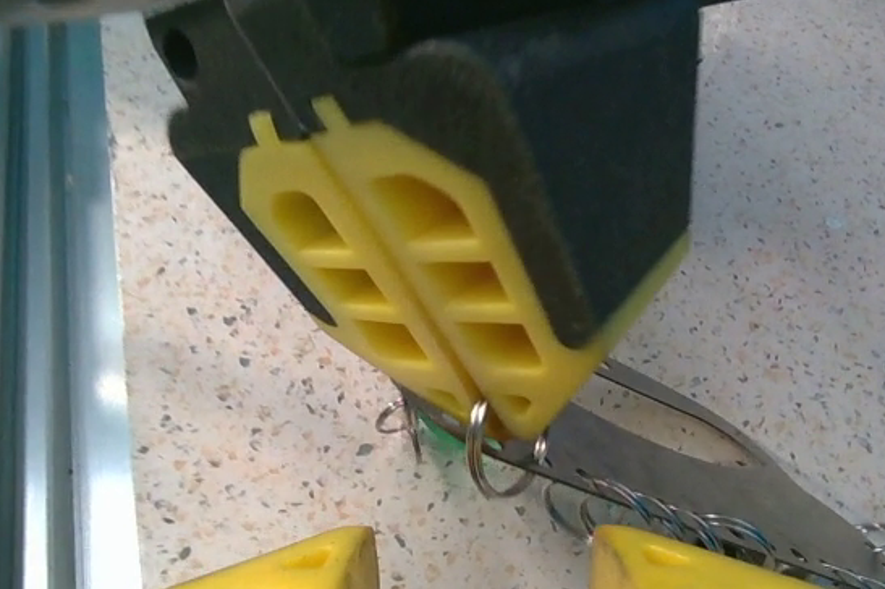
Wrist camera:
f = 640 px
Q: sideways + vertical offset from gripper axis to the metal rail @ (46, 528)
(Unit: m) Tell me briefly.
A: Move the gripper 0.115 m left and 0.049 m down.
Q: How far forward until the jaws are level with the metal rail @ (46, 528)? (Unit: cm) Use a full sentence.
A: To be level with the metal rail @ (46, 528), the gripper must still advance 5.6 cm.
